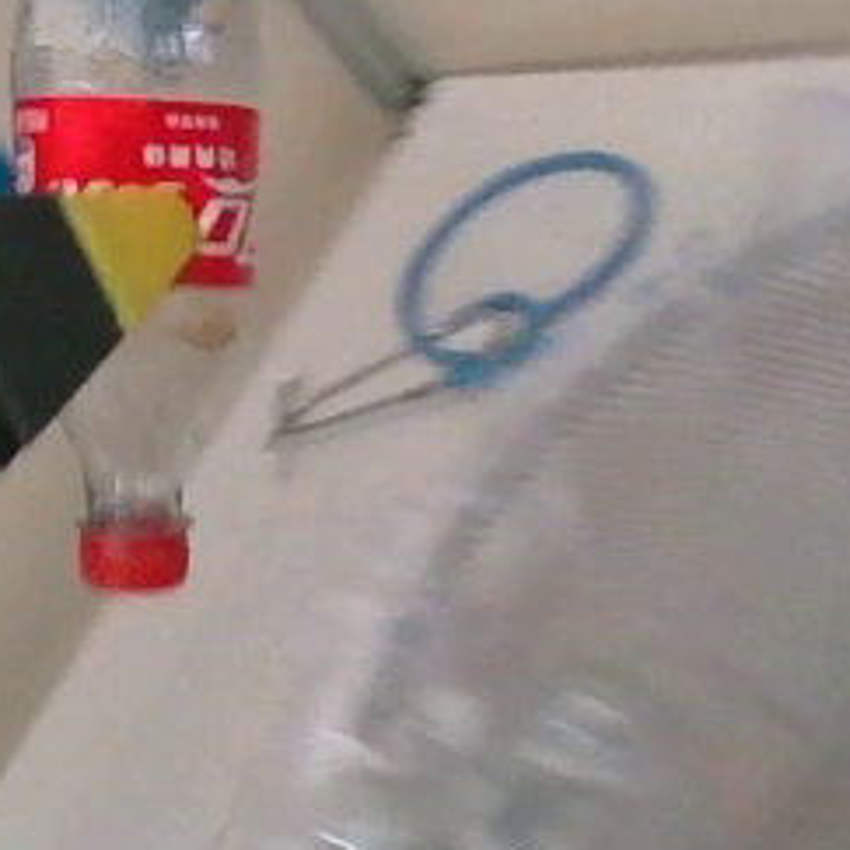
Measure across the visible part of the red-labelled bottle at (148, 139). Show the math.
Actual size ≈ 6.0 cm
Edge pixels: (15, 139), (257, 139)
Size in pixels = 257 - 15 = 242 px
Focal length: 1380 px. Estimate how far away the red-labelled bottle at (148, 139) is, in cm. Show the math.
Depth = focal length * actual size / size in pixels = 1380 * 6.0 / 242 = 34.2 cm
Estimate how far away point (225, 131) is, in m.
0.341
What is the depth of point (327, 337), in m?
0.872
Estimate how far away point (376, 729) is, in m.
0.313
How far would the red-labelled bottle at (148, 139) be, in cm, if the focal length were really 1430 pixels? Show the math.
Depth = focal length * actual size / size in pixels = 1430 * 6.0 / 242 = 35.5 cm
